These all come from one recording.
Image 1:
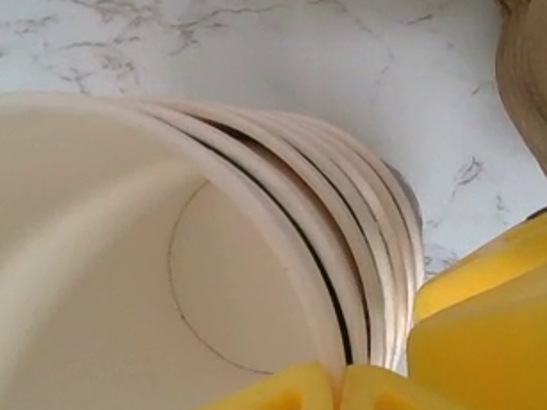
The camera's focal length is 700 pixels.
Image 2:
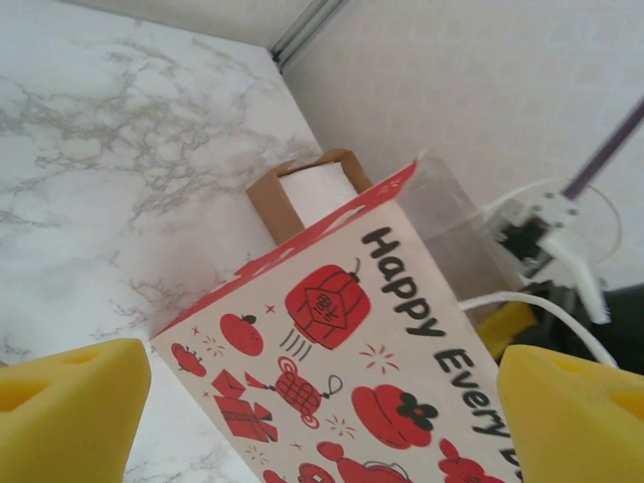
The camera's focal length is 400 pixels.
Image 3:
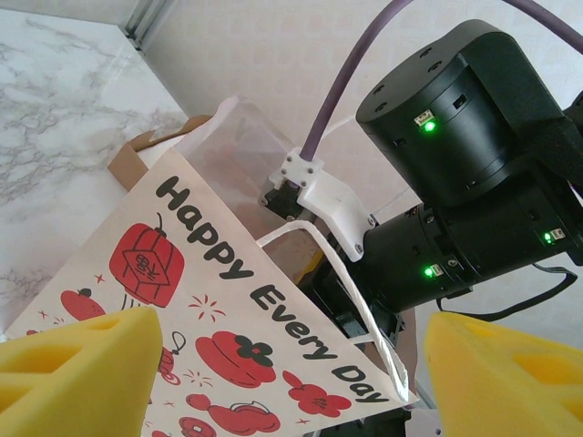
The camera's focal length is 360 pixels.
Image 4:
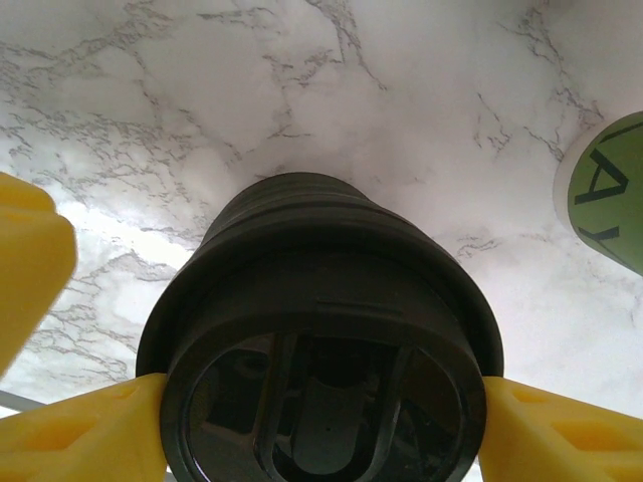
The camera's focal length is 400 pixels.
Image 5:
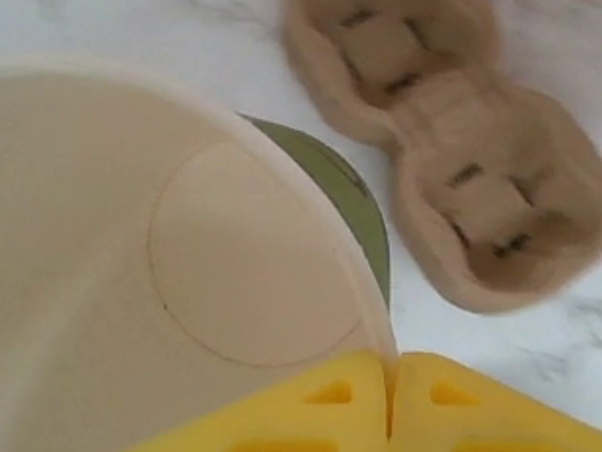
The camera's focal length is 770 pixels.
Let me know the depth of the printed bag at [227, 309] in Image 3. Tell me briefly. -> 8.3 inches from the camera.
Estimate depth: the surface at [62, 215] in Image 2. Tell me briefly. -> Estimated at 13.4 inches.
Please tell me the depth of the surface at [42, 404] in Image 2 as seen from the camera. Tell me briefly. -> Roughly 2.5 inches from the viewpoint.
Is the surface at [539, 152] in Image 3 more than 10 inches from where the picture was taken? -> No.
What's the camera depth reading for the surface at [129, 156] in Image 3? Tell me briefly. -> Its depth is about 17.5 inches.
